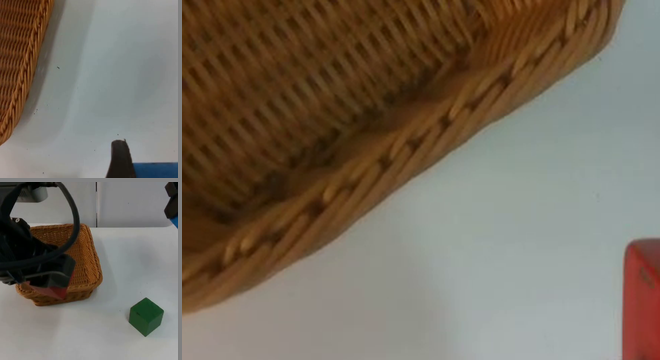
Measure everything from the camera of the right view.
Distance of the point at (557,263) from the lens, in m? The depth is 0.304 m.
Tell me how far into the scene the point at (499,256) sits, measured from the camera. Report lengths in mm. It's roughly 302 mm from the lens.
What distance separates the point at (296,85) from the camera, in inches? Depth: 11.8 in.
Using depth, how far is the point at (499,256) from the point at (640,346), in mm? ~193 mm
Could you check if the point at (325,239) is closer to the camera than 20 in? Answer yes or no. yes
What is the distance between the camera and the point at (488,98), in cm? I'd say 24.7 cm.
